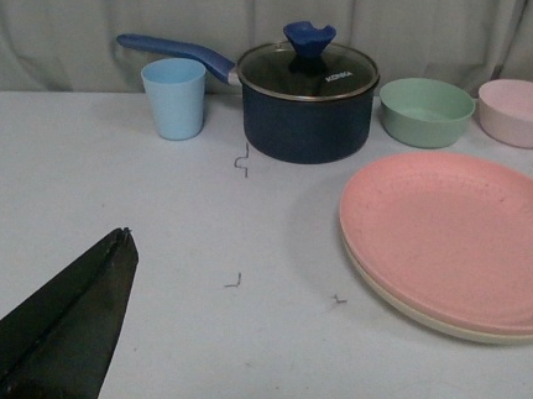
Prompt: Can you tell how far the pink plate near (461, 235) is from the camera? Use a full sentence.
Response: The z-distance from the camera to the pink plate near (461, 235) is 0.463 m.

Prompt: alignment move for the pink plate near (461, 235)? Use a full sentence.
Response: The end effector points straight at the pink plate near (461, 235) after shifting 0.161 m right and 0.248 m down.

